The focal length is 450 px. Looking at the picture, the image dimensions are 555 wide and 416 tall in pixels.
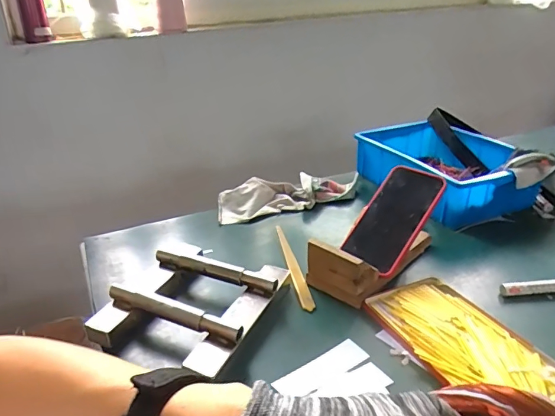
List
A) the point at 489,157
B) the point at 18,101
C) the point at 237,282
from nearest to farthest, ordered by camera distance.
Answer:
the point at 237,282 < the point at 489,157 < the point at 18,101

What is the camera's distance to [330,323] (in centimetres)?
53.7

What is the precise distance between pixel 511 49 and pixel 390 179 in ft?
3.703

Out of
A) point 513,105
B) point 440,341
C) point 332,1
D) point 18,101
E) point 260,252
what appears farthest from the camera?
point 513,105

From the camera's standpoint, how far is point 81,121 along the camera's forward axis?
47.21 inches

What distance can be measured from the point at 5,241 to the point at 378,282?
1239mm

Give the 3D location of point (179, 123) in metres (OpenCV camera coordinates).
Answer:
(-0.297, -0.257, 1.332)

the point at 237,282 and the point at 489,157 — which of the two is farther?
the point at 489,157

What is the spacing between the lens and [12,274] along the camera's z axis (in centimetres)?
134.9

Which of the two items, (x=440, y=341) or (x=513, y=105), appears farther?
(x=513, y=105)

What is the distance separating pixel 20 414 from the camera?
26.0cm

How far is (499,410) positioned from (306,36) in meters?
1.177

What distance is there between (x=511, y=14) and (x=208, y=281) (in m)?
1.379

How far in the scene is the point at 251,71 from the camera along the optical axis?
49.91 inches

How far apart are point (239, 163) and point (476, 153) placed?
2.304 feet

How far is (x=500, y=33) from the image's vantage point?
1.471m

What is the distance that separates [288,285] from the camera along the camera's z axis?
591mm

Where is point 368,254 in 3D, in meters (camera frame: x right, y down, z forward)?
(0.119, 0.062, 0.602)

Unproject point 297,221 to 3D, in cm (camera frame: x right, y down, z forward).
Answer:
(3.3, 2.3, 77.3)

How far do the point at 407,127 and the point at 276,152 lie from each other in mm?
482

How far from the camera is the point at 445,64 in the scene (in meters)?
1.450

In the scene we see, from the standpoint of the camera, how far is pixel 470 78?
1497mm

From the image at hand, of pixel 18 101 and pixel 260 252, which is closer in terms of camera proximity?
pixel 260 252
